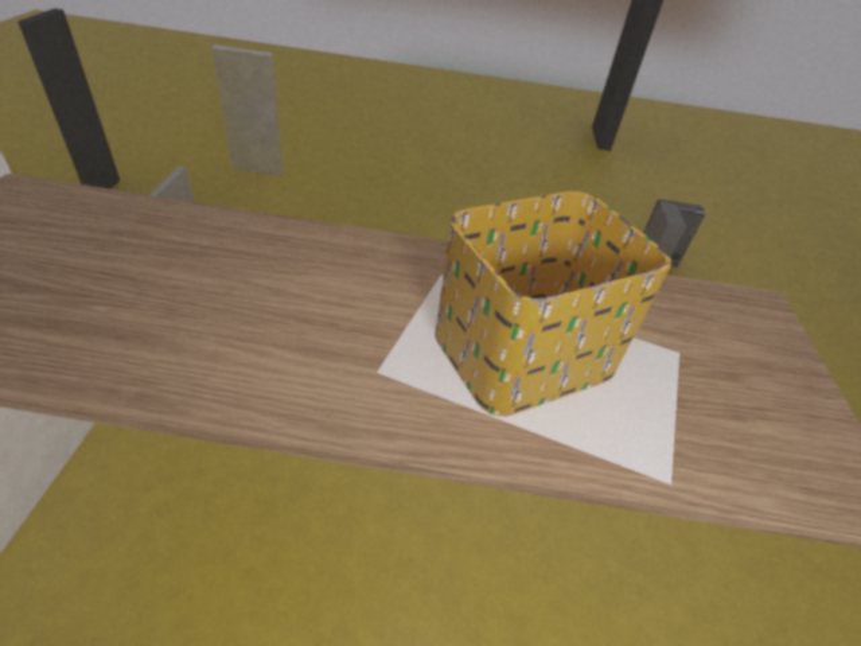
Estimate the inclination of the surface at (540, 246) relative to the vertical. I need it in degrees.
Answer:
0°
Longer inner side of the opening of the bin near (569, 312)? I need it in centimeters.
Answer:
29.7 centimetres
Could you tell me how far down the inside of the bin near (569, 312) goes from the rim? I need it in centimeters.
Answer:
26.1 centimetres
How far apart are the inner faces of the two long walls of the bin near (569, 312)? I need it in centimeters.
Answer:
24.3 centimetres
